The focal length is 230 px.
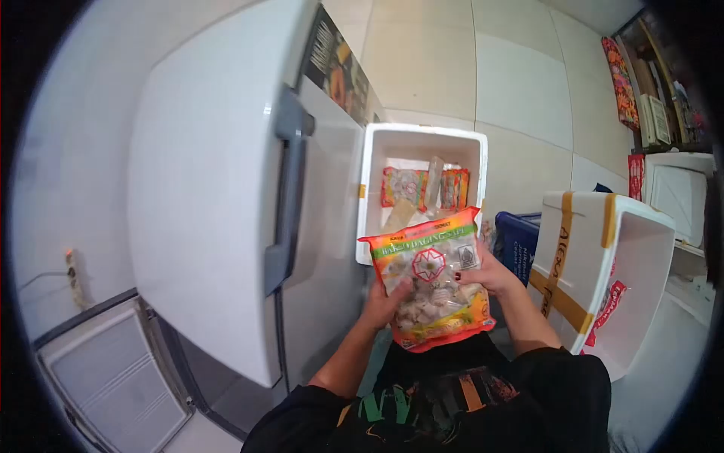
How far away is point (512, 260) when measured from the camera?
0.837 meters

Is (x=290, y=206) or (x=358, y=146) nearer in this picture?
(x=290, y=206)

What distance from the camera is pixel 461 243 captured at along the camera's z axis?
0.320m

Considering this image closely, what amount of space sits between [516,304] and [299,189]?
38.9cm

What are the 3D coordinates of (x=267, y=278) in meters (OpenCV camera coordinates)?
(-0.161, 0.078, 0.347)

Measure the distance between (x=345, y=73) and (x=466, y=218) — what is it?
474 millimetres

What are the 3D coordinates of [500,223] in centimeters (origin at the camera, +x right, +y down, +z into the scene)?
(63.5, -3.6, 97.5)

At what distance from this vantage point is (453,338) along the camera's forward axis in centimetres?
33.7

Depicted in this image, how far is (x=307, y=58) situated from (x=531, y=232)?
2.824 feet

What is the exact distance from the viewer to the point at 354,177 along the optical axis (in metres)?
0.799

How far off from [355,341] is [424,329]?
112 millimetres

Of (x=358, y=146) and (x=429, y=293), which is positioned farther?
(x=358, y=146)

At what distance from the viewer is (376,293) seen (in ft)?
1.203

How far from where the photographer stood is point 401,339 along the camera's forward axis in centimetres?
35.8

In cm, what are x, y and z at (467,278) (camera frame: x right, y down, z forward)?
(15.0, 7.2, 32.1)

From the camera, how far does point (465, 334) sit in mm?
332

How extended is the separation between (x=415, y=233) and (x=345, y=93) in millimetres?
428

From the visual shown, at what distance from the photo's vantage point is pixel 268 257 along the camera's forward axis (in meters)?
0.341

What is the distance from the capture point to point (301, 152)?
31.1cm

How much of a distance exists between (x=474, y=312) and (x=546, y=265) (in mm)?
354
